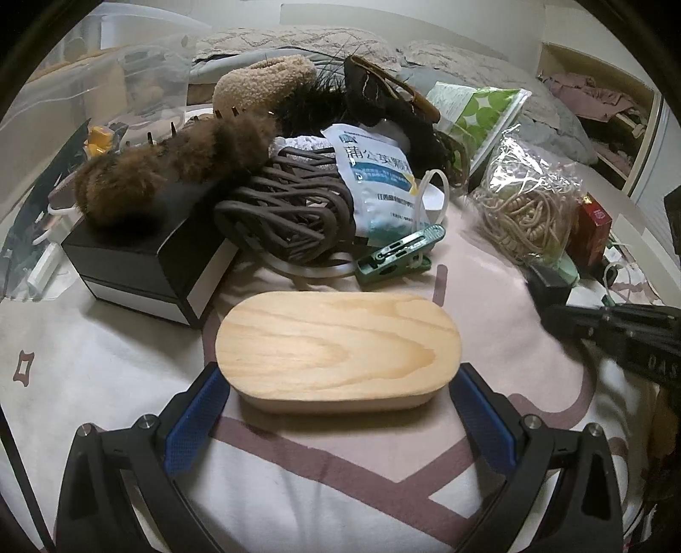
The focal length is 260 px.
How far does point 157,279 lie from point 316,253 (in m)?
0.07

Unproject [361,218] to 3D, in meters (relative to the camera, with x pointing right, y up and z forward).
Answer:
(0.011, 0.035, 0.121)

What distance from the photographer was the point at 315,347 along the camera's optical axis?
0.279 ft

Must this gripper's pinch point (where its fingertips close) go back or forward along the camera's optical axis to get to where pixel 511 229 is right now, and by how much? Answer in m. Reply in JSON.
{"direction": "forward", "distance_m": 0.023}

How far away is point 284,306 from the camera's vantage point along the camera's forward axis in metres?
0.10

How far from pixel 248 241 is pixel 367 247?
0.199 feet

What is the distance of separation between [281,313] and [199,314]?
0.05 metres

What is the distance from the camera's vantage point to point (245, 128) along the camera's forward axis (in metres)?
0.10

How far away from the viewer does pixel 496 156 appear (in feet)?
0.54

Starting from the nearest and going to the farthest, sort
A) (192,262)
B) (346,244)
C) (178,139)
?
(178,139) → (192,262) → (346,244)

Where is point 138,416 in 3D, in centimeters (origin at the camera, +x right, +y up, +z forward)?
(-8.3, -5.2, 7.5)

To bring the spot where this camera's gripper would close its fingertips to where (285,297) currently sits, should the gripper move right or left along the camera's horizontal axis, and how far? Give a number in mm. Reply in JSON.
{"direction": "left", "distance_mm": 20}

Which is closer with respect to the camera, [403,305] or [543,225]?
[403,305]

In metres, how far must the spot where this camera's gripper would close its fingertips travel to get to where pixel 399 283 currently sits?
0.05

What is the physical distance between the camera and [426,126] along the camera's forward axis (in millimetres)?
163

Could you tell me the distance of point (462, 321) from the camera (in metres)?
0.12

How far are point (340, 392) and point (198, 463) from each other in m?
0.06

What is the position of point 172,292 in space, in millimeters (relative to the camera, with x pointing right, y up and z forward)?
(-66, 0, 90)

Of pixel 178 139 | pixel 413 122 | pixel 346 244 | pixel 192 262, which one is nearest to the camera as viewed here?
pixel 178 139

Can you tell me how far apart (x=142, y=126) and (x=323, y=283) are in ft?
1.72

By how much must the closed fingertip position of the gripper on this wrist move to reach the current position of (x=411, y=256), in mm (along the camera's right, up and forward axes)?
(39, 53, 3)

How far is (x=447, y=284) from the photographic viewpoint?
0.14 meters

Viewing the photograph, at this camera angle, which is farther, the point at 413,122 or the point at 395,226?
the point at 413,122

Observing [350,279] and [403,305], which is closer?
[403,305]

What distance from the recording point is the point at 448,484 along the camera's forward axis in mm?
69

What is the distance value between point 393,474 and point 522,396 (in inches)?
2.90

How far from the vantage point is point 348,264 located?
5.39 inches
